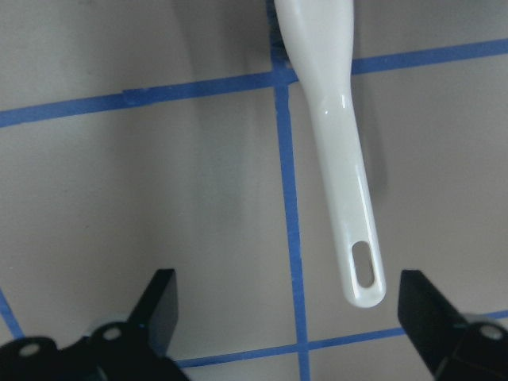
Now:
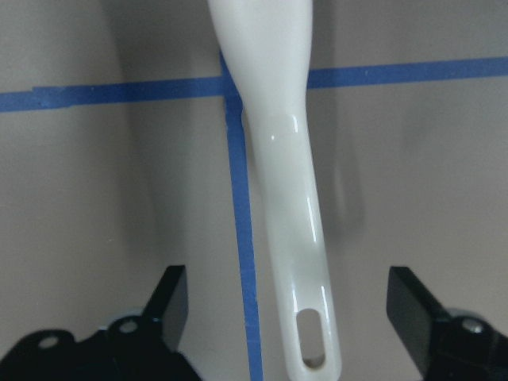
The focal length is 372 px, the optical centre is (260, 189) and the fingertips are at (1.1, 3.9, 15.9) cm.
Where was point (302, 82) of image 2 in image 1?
[347, 70]
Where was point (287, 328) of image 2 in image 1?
[344, 258]
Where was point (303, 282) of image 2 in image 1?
[354, 223]
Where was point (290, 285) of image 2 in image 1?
[345, 225]
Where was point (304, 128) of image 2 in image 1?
[349, 105]
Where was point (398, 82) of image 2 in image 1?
[411, 66]
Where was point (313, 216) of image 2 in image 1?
[359, 173]
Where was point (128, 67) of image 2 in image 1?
[198, 68]
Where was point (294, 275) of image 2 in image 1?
[347, 217]
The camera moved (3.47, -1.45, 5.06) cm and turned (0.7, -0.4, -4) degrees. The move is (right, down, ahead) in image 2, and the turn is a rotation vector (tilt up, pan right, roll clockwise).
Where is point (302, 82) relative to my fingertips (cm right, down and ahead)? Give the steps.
Match in image 1: (347, 70)
Lens distortion: small
Corrected for the turn = (347, 70) rotated by (-0.7, 0.4, 4) degrees = (357, 81)
Shift in x = 357 - 302 = 55 px
Pixels from centre = 357 - 260 = 97 px
Depth = (focal length · move right - pixels from centre · move ahead) / shift = (372 · 3.47 - 97 · 5.06) / 55 = (1290.84 - 490.82) / 55 = 800.02 / 55 = 14.5 cm
Right of the camera = (x - centre x) · depth / focal length = (302 - 260) · 14.5 / 372 = 1.6 cm
Down from the camera = (y - centre y) · depth / focal length = (82 - 189) · 14.5 / 372 = -4.2 cm
Offset = (right, down, depth) - fingertips = (1.6, -4.2, 14.5) - (1.1, 3.9, 15.9) = (0.5, -8.1, -1.4) cm
Is that point where the fingertips would close? no
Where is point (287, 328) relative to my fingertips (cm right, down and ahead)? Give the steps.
Match in image 1: (344, 258)
Lens distortion: small
Corrected for the turn = (344, 258) rotated by (-0.7, 0.4, 4) degrees = (342, 269)
Shift in y = 269 - 328 = -59 px
Pixels from centre = 269 - 189 = 80 px
Depth = (focal length · move down - pixels from centre · move ahead) / shift = (372 · (-1.45) - 80 · 5.06) / (-59) = (-539.4 - 404.8) / (-59) = -944.2 / (-59) = 16.0 cm
Right of the camera = (x - centre x) · depth / focal length = (287 - 260) · 16.0 / 372 = 1.2 cm
Down from the camera = (y - centre y) · depth / focal length = (328 - 189) · 16.0 / 372 = 6.0 cm
Offset = (right, down, depth) - fingertips = (1.2, 6.0, 16.0) - (1.1, 3.9, 15.9) = (0.1, 2.1, 0.1) cm
Is that point where the fingertips would close? no
